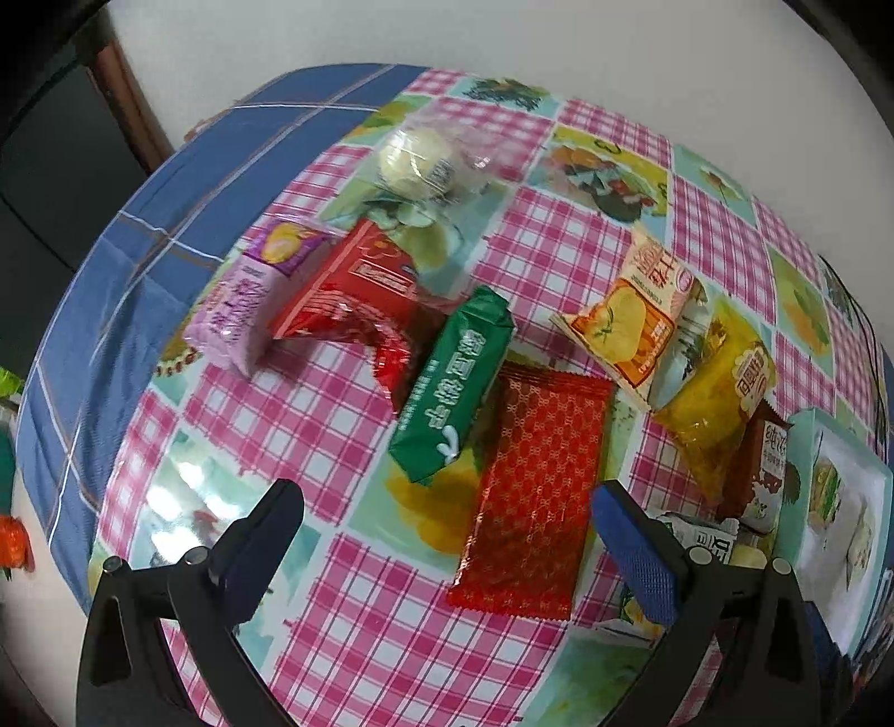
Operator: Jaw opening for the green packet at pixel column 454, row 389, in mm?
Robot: 25 mm
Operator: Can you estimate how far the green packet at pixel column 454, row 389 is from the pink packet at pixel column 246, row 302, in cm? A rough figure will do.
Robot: 11 cm
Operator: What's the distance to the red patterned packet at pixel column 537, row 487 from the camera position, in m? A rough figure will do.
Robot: 0.15 m
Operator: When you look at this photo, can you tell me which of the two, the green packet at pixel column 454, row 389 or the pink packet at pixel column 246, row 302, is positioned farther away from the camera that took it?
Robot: the pink packet
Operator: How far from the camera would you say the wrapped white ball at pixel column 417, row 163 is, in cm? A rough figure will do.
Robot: 17 cm
